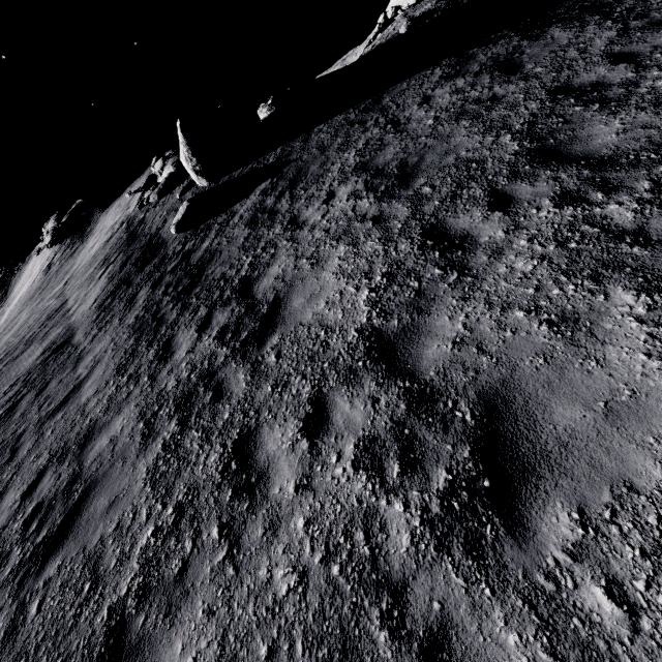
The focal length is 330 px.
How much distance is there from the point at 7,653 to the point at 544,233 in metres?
7.97

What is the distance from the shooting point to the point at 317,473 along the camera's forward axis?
11.2ft

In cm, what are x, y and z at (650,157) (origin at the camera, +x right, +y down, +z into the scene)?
(392, -213, 407)

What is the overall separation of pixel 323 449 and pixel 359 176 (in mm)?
6551

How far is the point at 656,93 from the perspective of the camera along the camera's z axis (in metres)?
4.87

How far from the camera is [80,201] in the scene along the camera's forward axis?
28.6 meters

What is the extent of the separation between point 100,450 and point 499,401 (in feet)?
20.5

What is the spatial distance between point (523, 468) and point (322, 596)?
1.88m

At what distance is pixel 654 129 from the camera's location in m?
4.37

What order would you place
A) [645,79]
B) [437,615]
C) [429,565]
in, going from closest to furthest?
[437,615] < [429,565] < [645,79]

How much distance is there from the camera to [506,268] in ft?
13.2

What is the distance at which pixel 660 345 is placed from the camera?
104 inches

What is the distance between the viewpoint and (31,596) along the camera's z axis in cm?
416

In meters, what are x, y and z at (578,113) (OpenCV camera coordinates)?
(4.10, -3.60, 5.47)

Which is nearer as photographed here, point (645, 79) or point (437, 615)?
point (437, 615)

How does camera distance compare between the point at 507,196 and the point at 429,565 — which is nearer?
the point at 429,565

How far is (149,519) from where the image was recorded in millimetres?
4066

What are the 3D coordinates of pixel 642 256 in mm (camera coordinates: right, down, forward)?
(3057, -735, 3244)

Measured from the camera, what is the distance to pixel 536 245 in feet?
13.2

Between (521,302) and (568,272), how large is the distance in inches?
22.6

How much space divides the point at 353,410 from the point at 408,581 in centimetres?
163

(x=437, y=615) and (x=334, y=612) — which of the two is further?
(x=334, y=612)

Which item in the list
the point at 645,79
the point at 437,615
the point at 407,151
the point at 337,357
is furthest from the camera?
the point at 407,151
